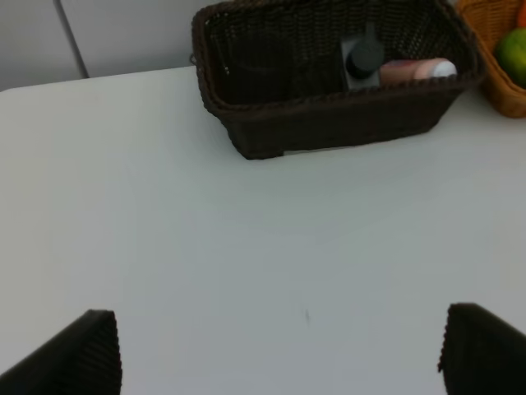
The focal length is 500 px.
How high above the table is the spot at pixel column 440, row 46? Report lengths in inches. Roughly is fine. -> The spot at pixel column 440, row 46 is 2 inches above the table.
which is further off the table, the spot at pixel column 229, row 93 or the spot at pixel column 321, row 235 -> The one that's higher is the spot at pixel column 229, row 93.
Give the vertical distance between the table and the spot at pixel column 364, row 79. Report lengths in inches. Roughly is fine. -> Relative to the table, the height of the spot at pixel column 364, row 79 is 4 inches.
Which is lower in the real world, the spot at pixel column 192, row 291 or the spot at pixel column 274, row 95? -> The one that's lower is the spot at pixel column 192, row 291.
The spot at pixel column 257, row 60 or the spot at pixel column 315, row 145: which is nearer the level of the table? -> The one that's lower is the spot at pixel column 315, row 145.
